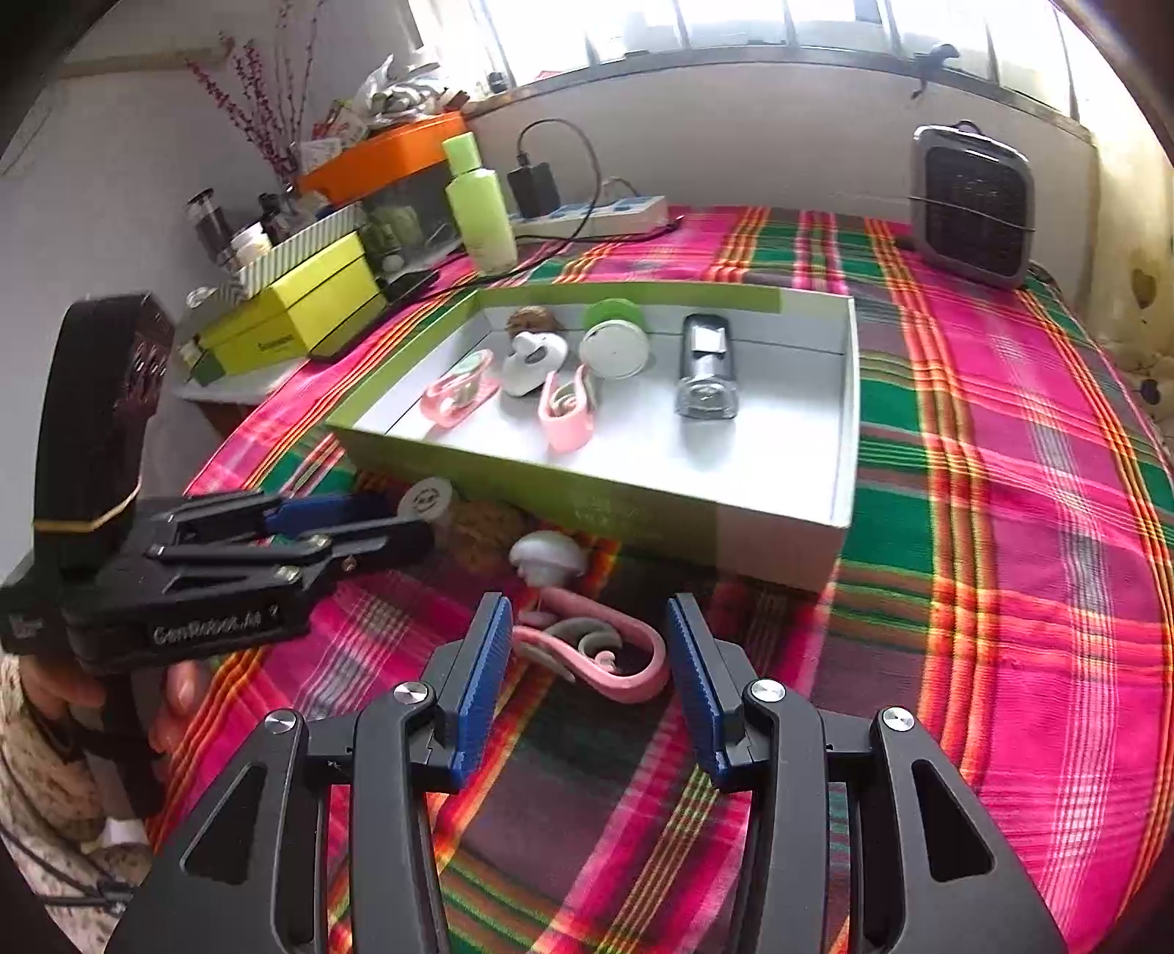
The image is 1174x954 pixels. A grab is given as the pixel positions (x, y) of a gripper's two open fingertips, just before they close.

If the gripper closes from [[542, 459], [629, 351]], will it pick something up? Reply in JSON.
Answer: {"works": true}

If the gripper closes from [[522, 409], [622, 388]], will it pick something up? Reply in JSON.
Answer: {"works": true}

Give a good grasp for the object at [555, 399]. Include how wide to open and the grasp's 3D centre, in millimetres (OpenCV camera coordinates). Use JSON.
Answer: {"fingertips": [[497, 407], [663, 352]], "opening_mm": 90, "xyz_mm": [-1, -58, 226]}

